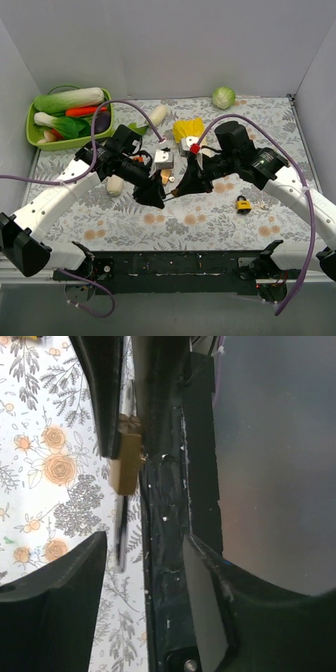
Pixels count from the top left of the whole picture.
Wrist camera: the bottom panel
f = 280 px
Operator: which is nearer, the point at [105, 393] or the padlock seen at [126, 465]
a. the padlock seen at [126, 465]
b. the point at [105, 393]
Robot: b
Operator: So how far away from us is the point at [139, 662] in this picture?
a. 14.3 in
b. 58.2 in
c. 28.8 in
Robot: a
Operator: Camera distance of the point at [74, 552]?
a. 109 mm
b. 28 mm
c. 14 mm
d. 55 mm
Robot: a
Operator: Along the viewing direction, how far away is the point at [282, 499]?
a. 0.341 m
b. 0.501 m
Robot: b
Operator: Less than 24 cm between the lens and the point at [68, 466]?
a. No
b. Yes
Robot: a
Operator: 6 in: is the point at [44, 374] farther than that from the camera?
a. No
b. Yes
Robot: b
